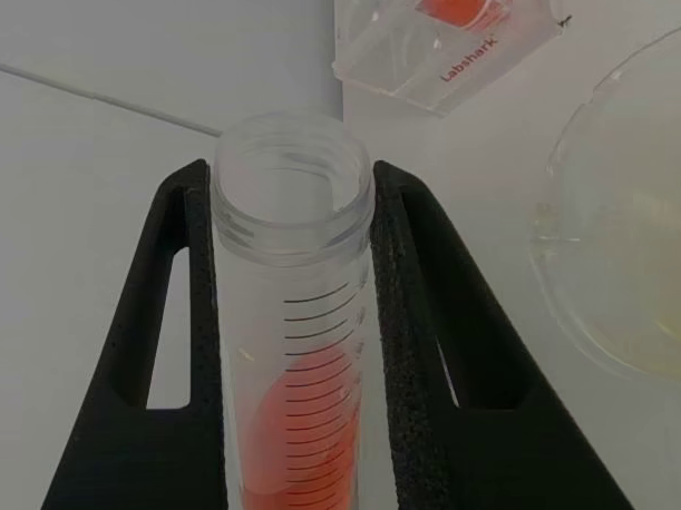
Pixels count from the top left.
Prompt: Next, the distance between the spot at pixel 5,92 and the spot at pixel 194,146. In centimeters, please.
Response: 11.7

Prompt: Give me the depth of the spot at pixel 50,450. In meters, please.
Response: 0.330

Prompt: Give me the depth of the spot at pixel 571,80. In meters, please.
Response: 0.359

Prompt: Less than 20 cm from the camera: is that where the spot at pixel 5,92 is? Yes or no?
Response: No

